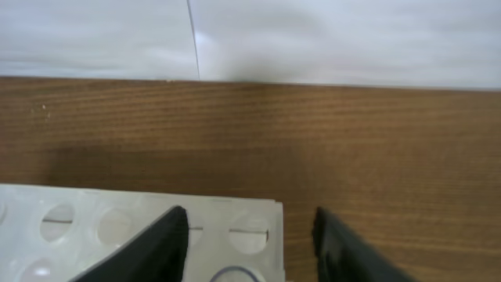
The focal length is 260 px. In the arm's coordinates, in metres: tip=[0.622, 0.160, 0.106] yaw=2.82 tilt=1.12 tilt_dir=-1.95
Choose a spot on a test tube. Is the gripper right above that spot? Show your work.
Test tube: pixel (231, 271)
Spot straight below the gripper: (249, 230)
Offset right in the image: about -0.007 m
Offset up in the image: about -0.017 m
Image right, in the arm's axes = (cos(yaw), sin(yaw)) = (cos(2.82), sin(2.82)) = (-0.949, 0.316)
Image up, in the arm's axes = (-sin(yaw), cos(yaw)) = (-0.316, -0.949)
Move = offset right * image right + offset up * image up = -0.007 * (-0.949, 0.316) + (-0.017) * (-0.316, -0.949) = (0.012, 0.014) m
New position = tip + move = (0.622, 0.160) + (0.012, 0.014) = (0.634, 0.174) m
Distance to move = sqrt(0.012^2 + 0.014^2) = 0.018 m
Lined up (within 0.02 m)? 0.018 < 0.02, so yes
